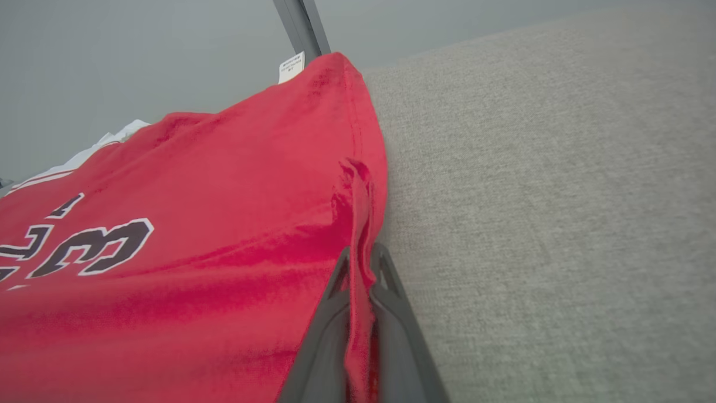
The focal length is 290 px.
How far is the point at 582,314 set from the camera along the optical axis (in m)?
0.085

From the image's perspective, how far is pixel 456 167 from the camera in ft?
0.457

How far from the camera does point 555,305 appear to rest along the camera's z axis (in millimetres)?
89

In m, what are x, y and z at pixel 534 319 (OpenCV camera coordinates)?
(0.056, 0.037, 0.087)

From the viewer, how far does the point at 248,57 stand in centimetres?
55.6

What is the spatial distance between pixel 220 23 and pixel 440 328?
1.994 feet

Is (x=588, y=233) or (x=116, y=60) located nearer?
(x=588, y=233)

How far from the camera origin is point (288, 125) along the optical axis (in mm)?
197

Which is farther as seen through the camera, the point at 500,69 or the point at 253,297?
the point at 500,69

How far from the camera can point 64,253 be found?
165 mm

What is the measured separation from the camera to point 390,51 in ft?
1.776

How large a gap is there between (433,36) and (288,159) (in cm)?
46.8

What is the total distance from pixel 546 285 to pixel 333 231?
0.079 m

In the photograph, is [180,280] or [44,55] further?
[44,55]

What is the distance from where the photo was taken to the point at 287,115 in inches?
8.03

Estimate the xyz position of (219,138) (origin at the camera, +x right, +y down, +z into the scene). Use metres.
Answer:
(-0.101, -0.045, 0.214)

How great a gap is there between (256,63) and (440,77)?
1.536 feet

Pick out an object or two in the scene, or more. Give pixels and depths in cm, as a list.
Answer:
- garment (189, 255): 13.5 cm
